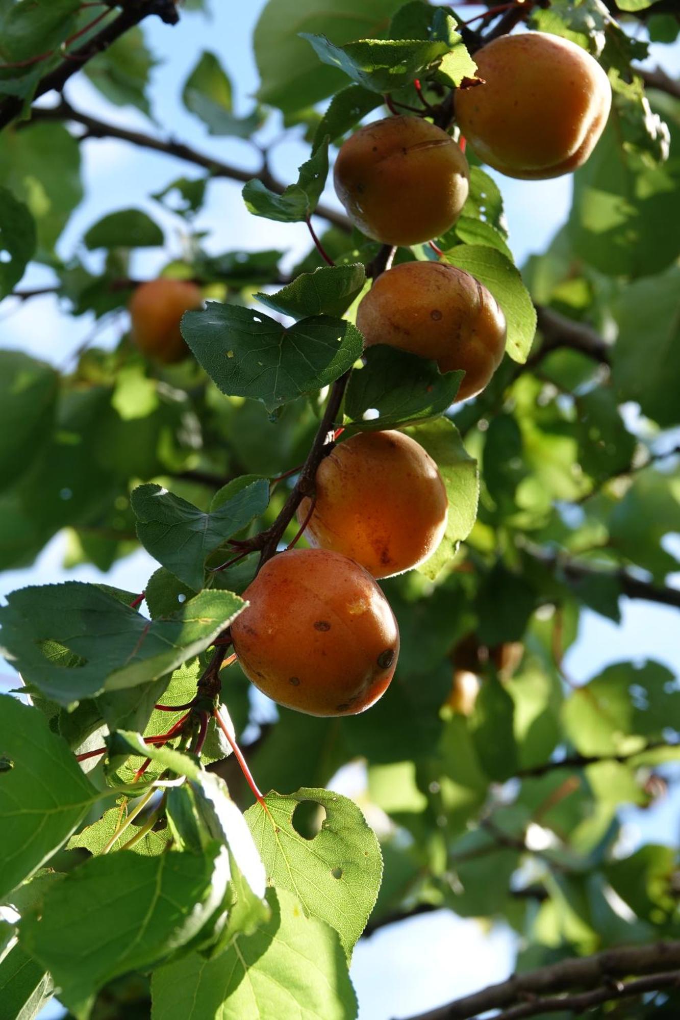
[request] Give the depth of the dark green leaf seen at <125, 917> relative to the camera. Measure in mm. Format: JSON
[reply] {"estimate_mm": 361}
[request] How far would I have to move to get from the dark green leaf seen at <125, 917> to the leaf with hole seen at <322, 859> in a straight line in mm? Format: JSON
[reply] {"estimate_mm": 94}
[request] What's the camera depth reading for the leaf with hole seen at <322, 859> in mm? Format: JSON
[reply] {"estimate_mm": 444}
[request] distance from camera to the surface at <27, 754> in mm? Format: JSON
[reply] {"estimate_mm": 386}
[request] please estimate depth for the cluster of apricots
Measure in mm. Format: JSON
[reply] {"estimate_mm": 454}
